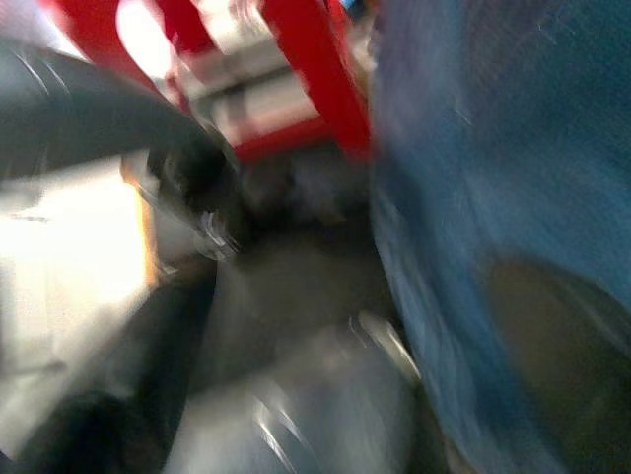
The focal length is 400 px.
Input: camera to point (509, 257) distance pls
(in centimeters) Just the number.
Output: 9.8
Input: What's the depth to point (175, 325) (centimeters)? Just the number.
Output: 7.2
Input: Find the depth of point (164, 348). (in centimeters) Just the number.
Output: 6.7
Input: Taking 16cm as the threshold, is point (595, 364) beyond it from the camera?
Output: No
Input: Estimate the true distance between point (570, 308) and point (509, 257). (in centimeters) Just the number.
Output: 2.5
